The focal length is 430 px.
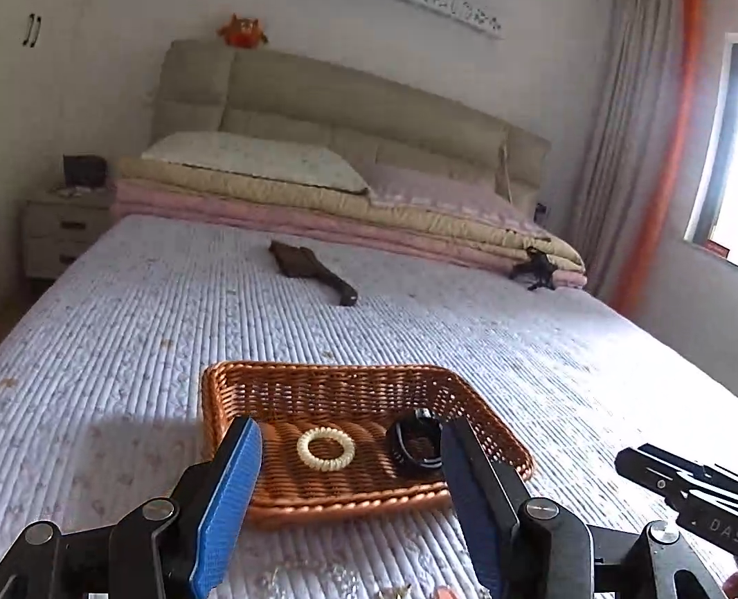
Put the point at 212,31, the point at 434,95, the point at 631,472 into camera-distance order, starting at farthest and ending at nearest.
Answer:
the point at 434,95, the point at 212,31, the point at 631,472

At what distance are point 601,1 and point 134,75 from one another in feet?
8.84

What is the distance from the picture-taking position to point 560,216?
2.39 metres

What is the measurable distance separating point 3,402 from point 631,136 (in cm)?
267.1

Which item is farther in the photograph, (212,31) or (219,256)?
(212,31)

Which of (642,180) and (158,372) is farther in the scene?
(642,180)

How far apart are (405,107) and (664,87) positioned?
1.49 meters

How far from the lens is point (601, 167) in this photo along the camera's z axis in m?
2.15

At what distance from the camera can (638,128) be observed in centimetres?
189.4

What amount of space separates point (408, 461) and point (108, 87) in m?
1.99

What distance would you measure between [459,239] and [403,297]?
0.59 metres

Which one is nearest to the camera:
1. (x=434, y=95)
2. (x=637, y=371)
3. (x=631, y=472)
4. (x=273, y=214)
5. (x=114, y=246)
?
(x=631, y=472)

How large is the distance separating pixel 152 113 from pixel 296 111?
2.190ft

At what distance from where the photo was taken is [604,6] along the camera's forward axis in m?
1.93

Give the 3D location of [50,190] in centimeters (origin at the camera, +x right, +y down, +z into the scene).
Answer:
(-137.3, -49.0, 143.4)

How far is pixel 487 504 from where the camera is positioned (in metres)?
0.08

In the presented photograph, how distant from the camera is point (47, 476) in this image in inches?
10.28

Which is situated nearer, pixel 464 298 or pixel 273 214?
pixel 464 298

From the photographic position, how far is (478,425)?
1.428ft

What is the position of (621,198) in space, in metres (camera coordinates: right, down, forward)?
(1.384, -0.561, 2.009)

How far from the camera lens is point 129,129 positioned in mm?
1608

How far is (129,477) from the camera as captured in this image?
0.978 feet

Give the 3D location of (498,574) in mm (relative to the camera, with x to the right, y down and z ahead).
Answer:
(25, 52, 66)
